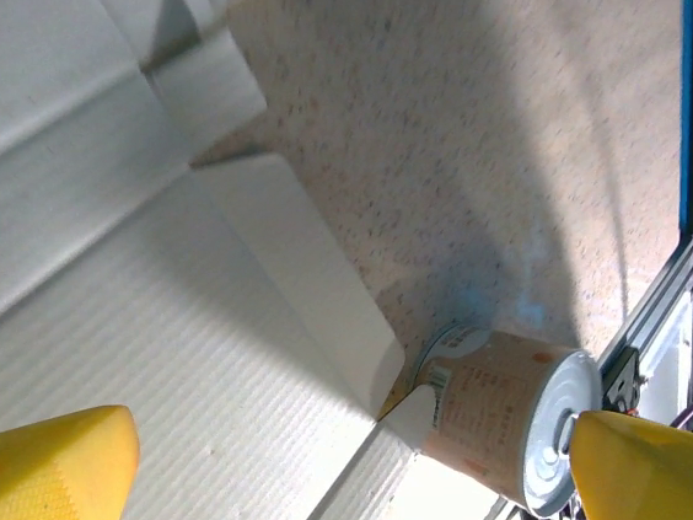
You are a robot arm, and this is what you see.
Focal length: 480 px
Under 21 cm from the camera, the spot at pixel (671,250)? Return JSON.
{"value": false}

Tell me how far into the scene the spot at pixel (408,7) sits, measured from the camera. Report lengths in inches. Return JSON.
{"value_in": 7.8}

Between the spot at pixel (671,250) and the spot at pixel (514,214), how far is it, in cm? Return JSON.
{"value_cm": 33.7}

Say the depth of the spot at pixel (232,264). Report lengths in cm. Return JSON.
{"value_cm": 15.9}

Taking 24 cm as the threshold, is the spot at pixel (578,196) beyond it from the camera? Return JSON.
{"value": true}

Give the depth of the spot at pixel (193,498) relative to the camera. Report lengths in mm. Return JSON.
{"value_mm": 161}

